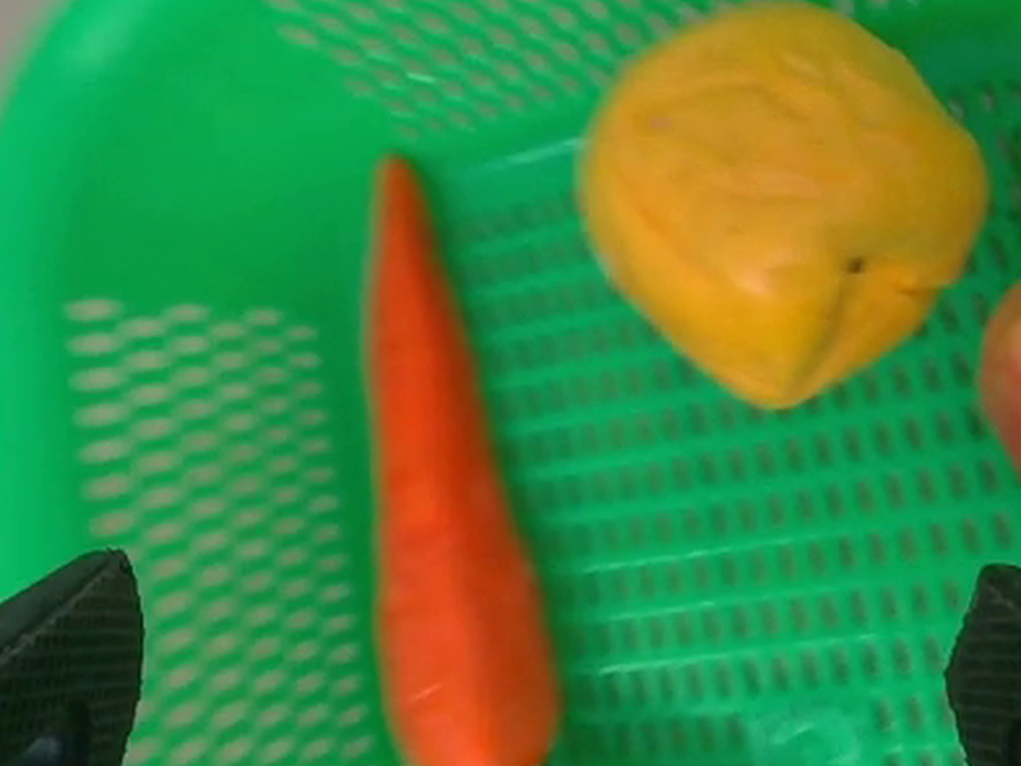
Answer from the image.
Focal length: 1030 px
Prompt: Which direction would be a mistaken instruction for sliding from the carrot over to the yellow fruit at 782,196 in this image, right or left?
Response: left

Prompt: To shove the yellow fruit at 782,196 toward the middle of the image, which side of it do you press on, right or left?
Response: right

Prompt: Which of the carrot or the yellow fruit at 782,196 would a wiper moving upward from the image's bottom border reach sooner?
Response: the carrot

